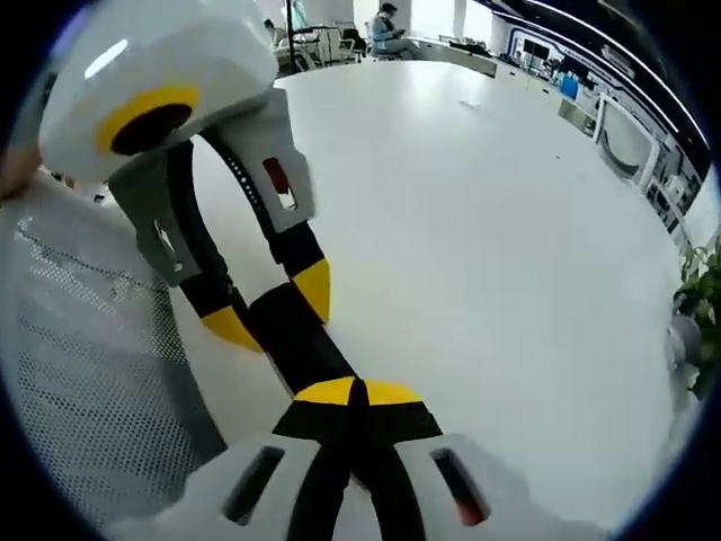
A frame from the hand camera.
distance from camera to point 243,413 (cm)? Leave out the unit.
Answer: 12.4
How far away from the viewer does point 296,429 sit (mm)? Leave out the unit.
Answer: 62
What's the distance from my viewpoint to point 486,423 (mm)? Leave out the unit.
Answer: 116
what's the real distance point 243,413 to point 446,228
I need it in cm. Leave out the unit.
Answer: 21.4
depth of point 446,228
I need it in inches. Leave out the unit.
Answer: 7.7
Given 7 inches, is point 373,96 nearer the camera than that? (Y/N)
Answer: N.
